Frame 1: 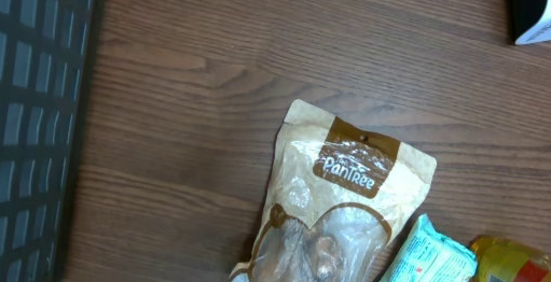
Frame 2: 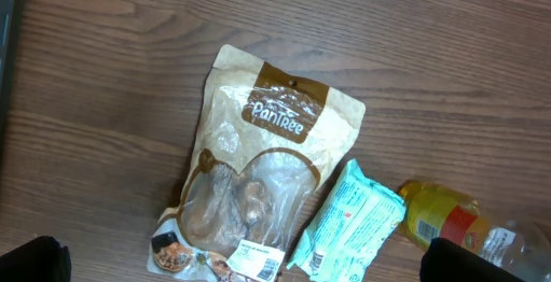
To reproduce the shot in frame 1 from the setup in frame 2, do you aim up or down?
up
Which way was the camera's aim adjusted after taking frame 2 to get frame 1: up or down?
up
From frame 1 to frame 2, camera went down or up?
down
